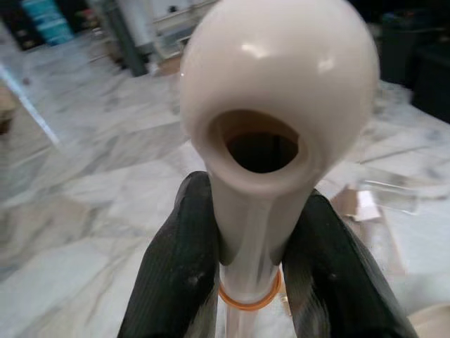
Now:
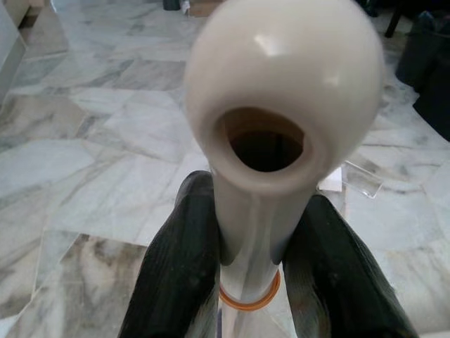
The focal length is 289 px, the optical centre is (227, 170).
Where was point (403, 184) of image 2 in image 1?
[439, 189]
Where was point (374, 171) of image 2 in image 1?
[403, 183]
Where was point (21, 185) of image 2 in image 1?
[36, 312]
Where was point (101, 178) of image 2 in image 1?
[122, 277]
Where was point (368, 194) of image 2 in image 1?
[408, 211]
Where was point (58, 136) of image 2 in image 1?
[64, 242]
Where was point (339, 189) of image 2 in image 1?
[377, 215]
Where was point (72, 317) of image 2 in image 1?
out of view
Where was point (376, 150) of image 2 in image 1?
[395, 159]
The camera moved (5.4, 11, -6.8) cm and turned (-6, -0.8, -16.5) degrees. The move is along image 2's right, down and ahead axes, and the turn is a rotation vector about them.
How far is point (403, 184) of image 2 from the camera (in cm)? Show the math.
Match in image 1: (439, 189)
Lens distortion: small
Corrected for the turn = (439, 189) rotated by (6, 0.8, 16.5) degrees = (433, 219)
Shift in y = 219 - 184 = 35 px
Pixels from centre = 219 - 170 = 49 px
Depth = (focal length * move down - pixels from centre * move ahead) / shift = (289 * 11 - 49 * (-6.8)) / 35 = (3179 - (-333.2)) / 35 = 3512.2 / 35 = 100.3 cm
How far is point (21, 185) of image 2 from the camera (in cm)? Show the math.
Match in image 1: (36, 312)
Lens distortion: small
Corrected for the turn = (36, 312) rotated by (6, 0.8, 16.5) degrees = (21, 220)
Shift in y = 220 - 185 = 35 px
Pixels from centre = 220 - 170 = 50 px
Depth = (focal length * move down - pixels from centre * move ahead) / shift = (289 * 11 - 50 * (-6.8)) / 35 = (3179 - (-340)) / 35 = 3519 / 35 = 100.5 cm
